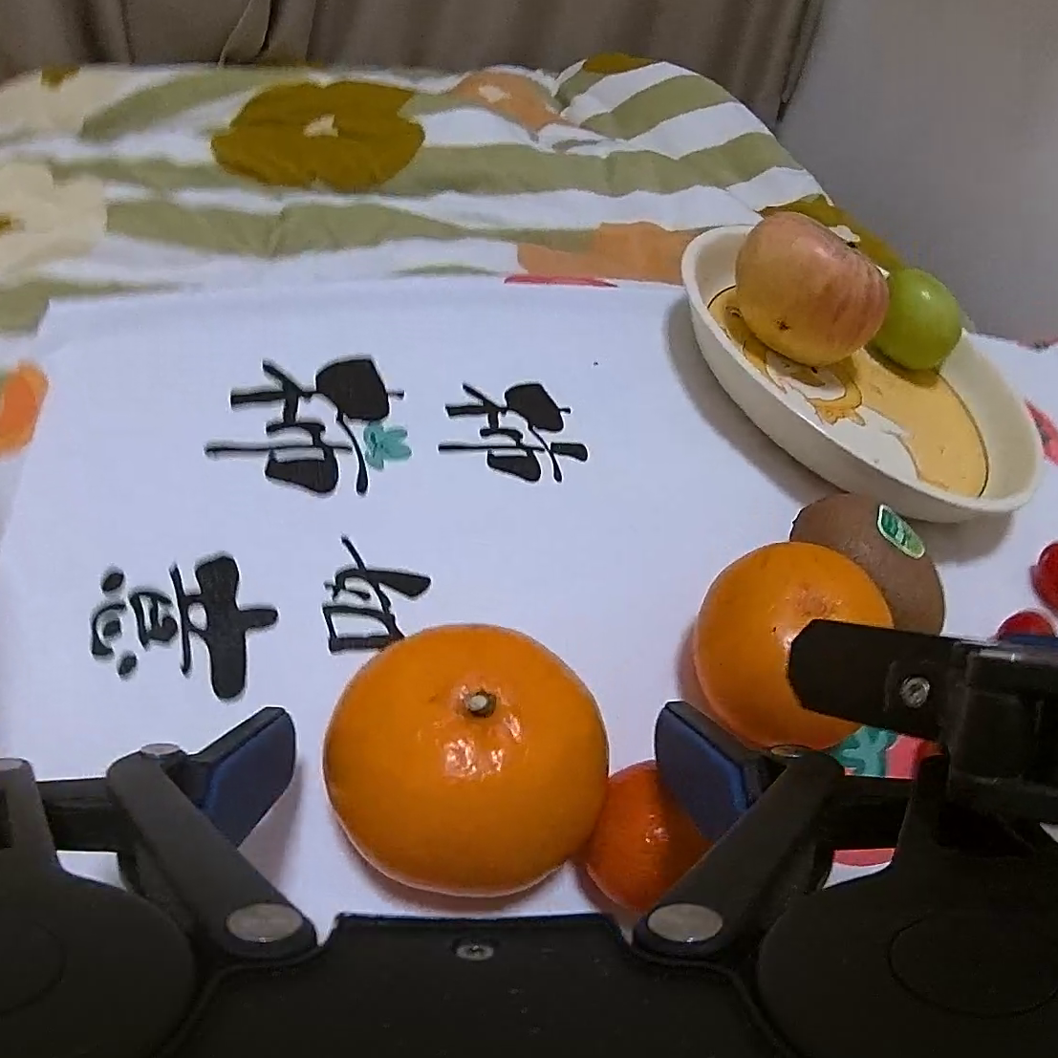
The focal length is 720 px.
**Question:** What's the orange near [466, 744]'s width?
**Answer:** about 59 mm

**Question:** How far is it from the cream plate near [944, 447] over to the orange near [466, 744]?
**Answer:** about 295 mm

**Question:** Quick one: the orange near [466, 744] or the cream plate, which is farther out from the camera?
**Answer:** the cream plate

